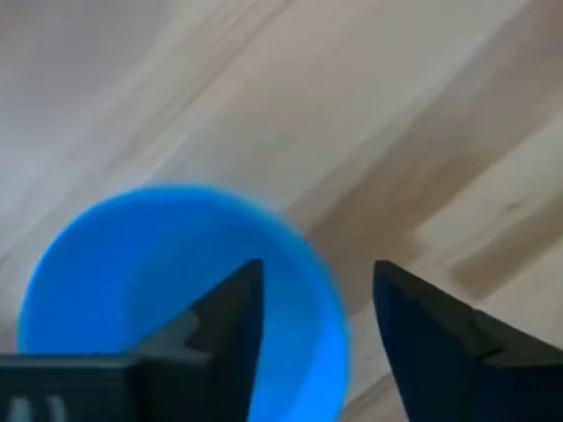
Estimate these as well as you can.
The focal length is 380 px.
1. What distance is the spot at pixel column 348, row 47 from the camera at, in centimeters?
15.8
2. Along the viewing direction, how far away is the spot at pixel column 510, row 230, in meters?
0.160
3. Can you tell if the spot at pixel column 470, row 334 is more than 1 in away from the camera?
Yes.
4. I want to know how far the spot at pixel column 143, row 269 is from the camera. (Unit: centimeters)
17.2
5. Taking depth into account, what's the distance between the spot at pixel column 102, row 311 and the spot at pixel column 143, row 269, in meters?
0.024
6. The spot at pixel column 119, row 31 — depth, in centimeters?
16.8
